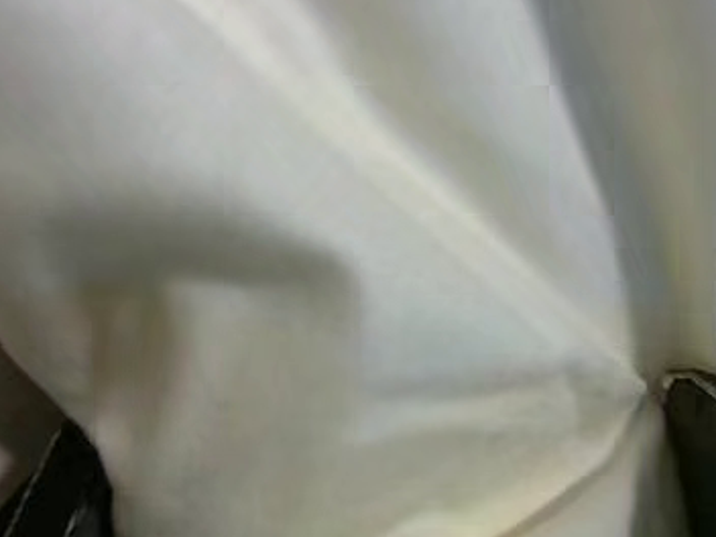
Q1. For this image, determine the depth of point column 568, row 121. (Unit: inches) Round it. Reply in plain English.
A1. From the lens, point column 568, row 121 is about 4 inches away.

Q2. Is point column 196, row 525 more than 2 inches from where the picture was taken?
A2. Yes.

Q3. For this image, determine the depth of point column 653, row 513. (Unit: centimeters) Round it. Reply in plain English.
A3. The distance between the lens and point column 653, row 513 is 10 centimeters.

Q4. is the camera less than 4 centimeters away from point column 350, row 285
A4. No.

